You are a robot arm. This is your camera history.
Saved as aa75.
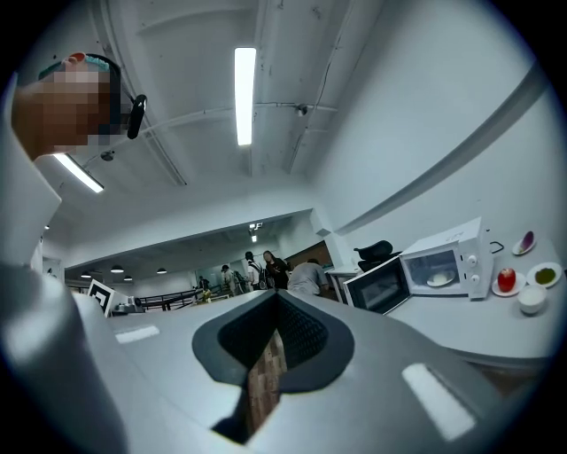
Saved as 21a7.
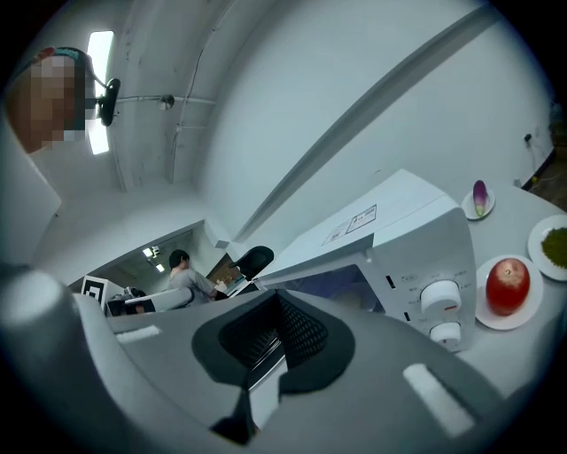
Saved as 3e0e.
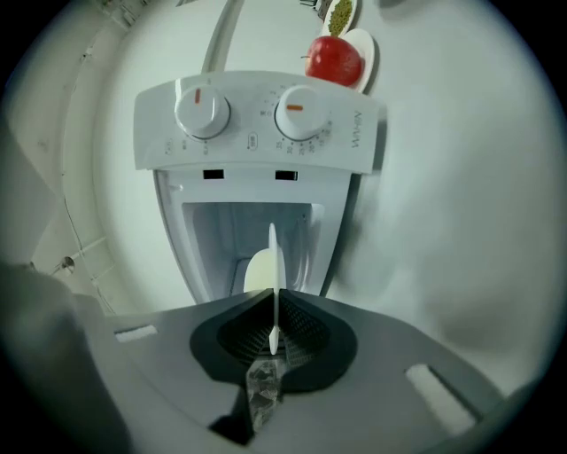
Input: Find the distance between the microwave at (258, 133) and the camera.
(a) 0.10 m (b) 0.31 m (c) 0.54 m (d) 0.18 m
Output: a
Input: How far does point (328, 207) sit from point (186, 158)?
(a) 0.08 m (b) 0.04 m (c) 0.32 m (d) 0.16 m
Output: d
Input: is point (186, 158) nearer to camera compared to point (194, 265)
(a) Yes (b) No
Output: a
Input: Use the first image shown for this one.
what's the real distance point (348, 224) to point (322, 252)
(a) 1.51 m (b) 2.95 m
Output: a
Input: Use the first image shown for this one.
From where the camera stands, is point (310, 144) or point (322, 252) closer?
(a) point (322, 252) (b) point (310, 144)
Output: b
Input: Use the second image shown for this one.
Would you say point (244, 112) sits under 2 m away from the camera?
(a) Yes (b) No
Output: a
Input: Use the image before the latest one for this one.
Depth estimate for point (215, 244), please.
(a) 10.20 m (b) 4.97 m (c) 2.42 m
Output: c
